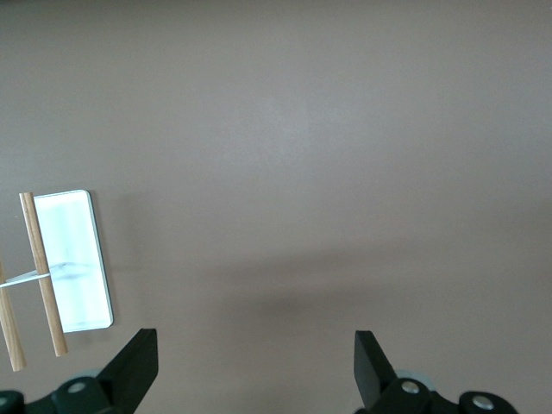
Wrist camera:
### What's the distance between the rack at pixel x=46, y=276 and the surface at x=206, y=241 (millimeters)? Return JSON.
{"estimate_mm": 230}

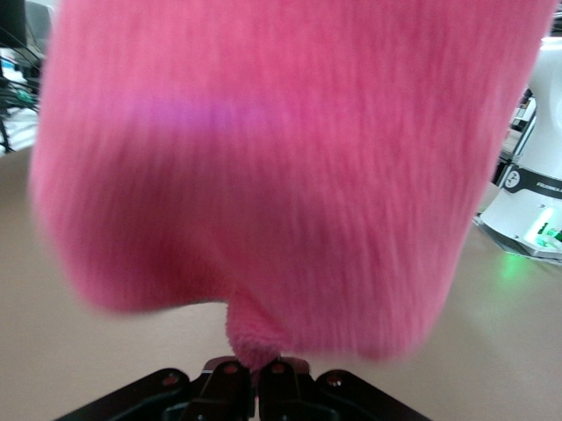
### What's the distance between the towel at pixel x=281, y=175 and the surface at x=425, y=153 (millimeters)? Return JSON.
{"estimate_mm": 40}

